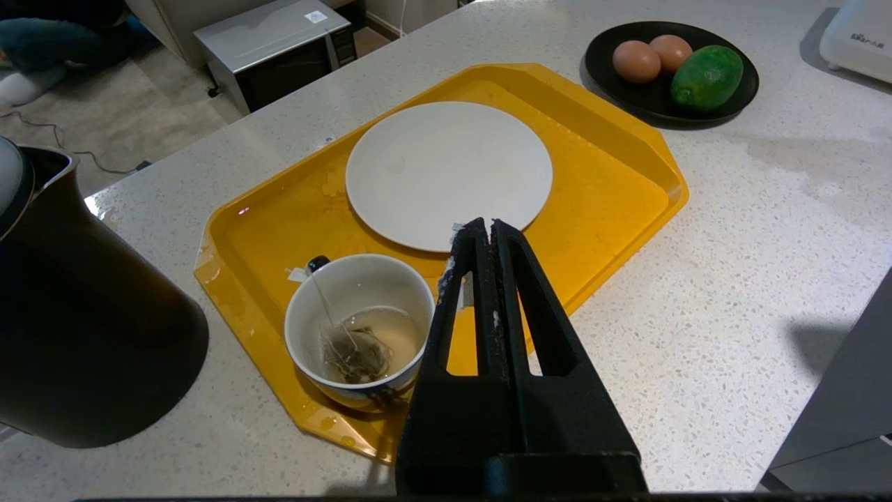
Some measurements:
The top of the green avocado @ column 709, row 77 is 6.8 cm above the work surface.
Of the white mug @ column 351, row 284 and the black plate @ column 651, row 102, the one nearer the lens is the white mug.
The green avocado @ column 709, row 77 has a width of 7.7 cm.
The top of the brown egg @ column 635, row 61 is 4.6 cm above the work surface.
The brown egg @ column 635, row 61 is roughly 5.6 cm across.
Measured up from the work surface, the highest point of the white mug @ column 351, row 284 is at 9.7 cm.
